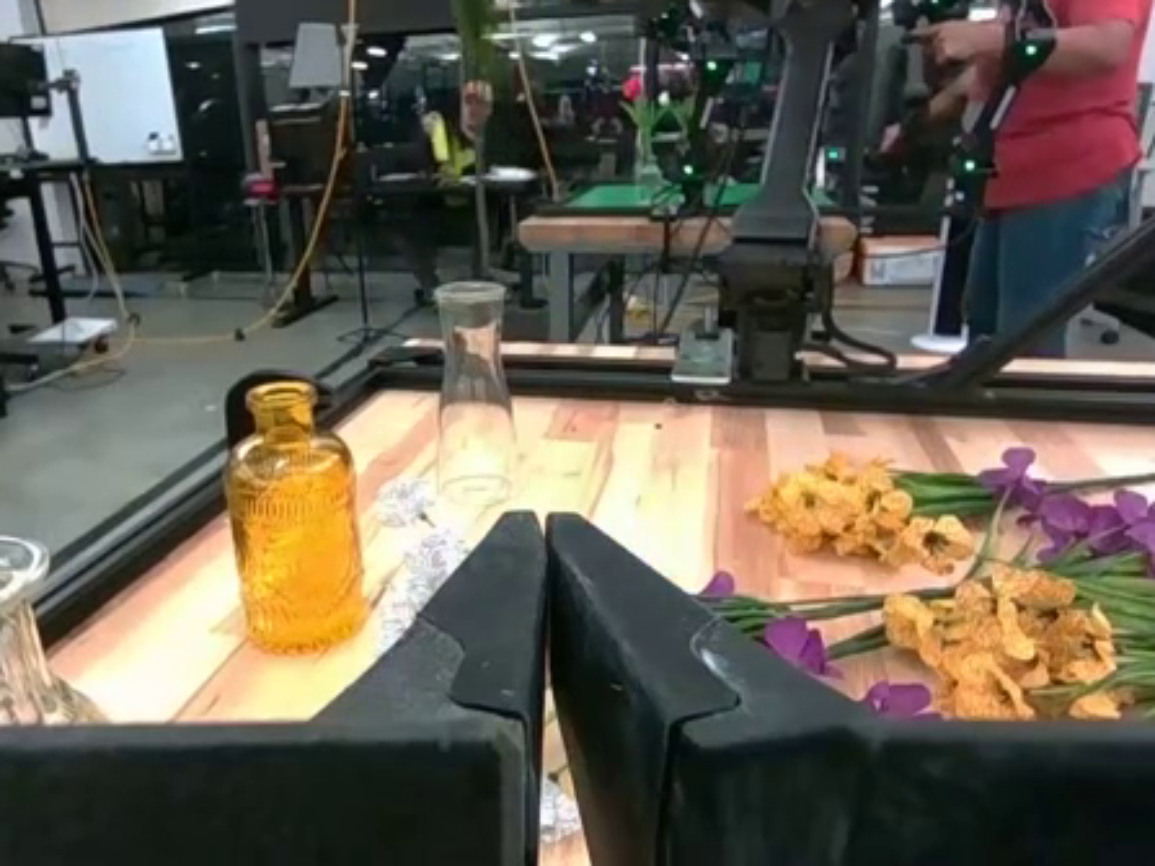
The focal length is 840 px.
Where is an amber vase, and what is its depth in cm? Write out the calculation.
Pixel: (290, 476)
Edges: (282, 382), (304, 650)
Apparent size = sqrt((304 - 282)^2 + (650 - 382)^2) = 269 px
Actual size ≈ 13.3 cm
Depth = focal length * actual size / apparent size = 840 * 13.3 / 269 = 41.5 cm
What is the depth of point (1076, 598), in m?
0.367
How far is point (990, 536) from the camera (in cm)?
46.8
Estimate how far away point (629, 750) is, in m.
0.069
